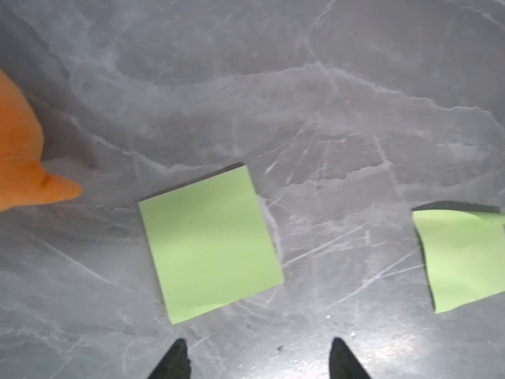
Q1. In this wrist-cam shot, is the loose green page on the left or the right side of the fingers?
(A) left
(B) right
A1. (B) right

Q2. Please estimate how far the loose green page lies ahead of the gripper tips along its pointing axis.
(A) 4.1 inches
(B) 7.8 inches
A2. (A) 4.1 inches

